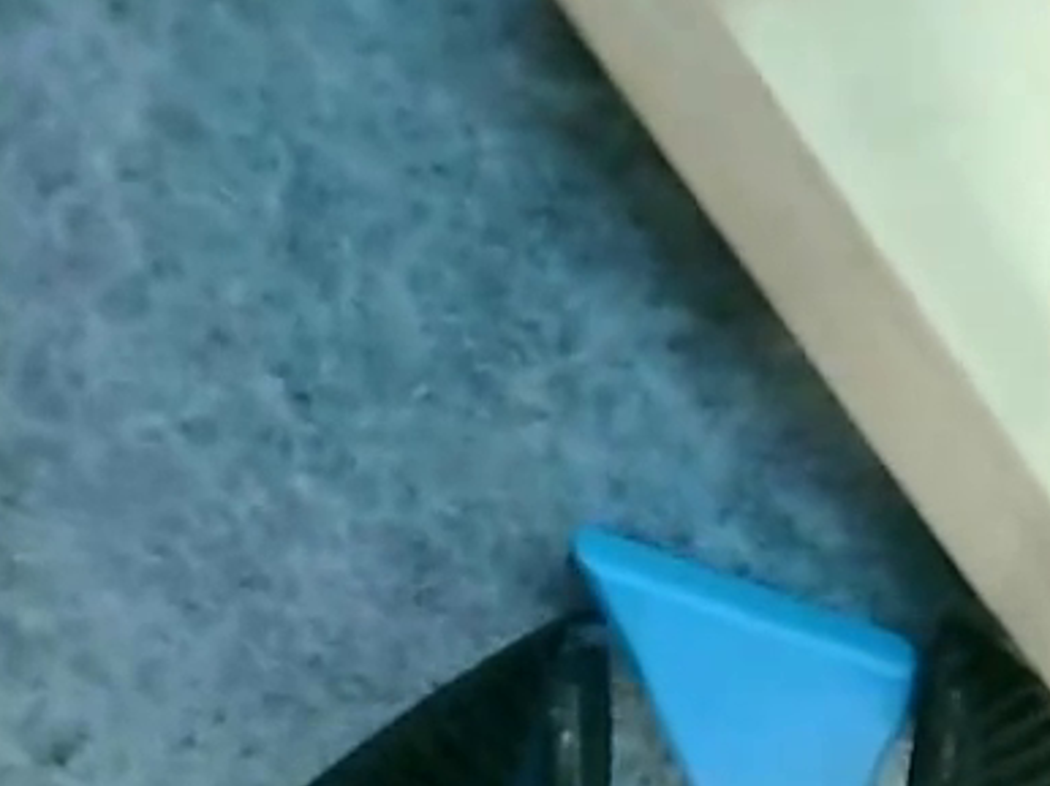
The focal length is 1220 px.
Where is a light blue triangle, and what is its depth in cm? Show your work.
Position in the image: (752, 708)
Edge pixels: (673, 744), (892, 634)
Size in pixels = sqrt((892 - 673)^2 + (744 - 634)^2) = 245 px
Real size: about 2.3 cm
Distance = focal length * real size / size in pixels = 1220 * 2.3 / 245 = 11.5 cm
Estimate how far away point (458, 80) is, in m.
0.11
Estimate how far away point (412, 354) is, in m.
0.11
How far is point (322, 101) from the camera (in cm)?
10.6
